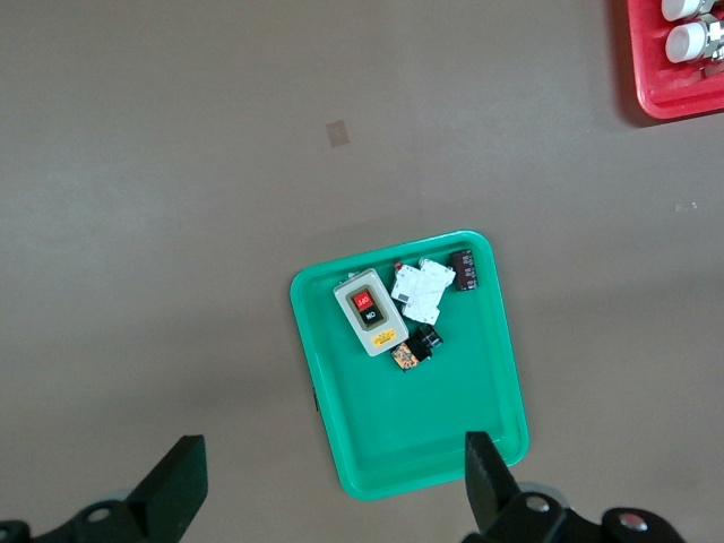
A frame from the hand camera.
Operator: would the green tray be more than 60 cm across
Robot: No.
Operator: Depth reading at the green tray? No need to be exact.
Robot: Approximately 61 cm.
